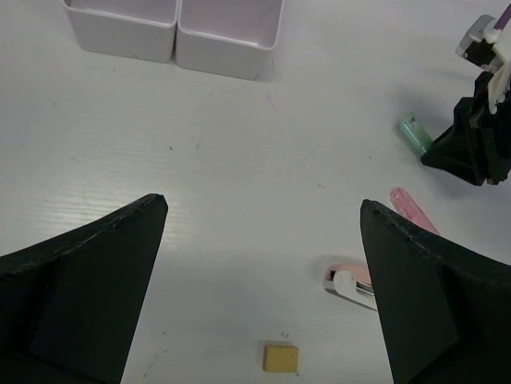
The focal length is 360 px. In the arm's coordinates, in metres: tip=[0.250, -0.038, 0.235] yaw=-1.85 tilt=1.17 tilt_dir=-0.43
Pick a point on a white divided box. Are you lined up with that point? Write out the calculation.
White divided box: pixel (225, 28)
Where the gripper would land if it went straight down: (195, 238)
Error right in the picture ≈ 0.014 m
Error up in the picture ≈ 0.219 m
Picture right, in the arm's axes = (cos(yaw), sin(yaw)) = (cos(-1.85), sin(-1.85)) = (-0.276, -0.961)
Picture up, in the arm's axes = (-sin(yaw), cos(yaw)) = (0.961, -0.276)
Move = error right * picture right + error up * picture up = 0.014 * (-0.276, -0.961) + 0.219 * (0.961, -0.276) = (0.207, -0.074) m
Goal = tip + move = (0.250, -0.038) + (0.207, -0.074) = (0.457, -0.112) m
Distance to move = sqrt(0.207^2 + (-0.074)^2) = 0.220 m
Lined up (within 0.02 m)? 0.220 >= 0.02, so no
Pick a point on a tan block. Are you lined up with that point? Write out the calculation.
Tan block: pixel (280, 358)
Where the gripper would land if it went straight down: (195, 238)
Error right in the picture ≈ 0.088 m
Error up in the picture ≈ -0.113 m
Picture right, in the arm's axes = (cos(yaw), sin(yaw)) = (cos(-1.85), sin(-1.85)) = (-0.276, -0.961)
Picture up, in the arm's axes = (-sin(yaw), cos(yaw)) = (0.961, -0.276)
Move = error right * picture right + error up * picture up = 0.088 * (-0.276, -0.961) + (-0.113) * (0.961, -0.276) = (-0.133, -0.053) m
Goal = tip + move = (0.250, -0.038) + (-0.133, -0.053) = (0.117, -0.091) m
Distance to move = sqrt((-0.133)^2 + (-0.053)^2) = 0.143 m
Lined up (within 0.02 m)? 0.143 >= 0.02, so no
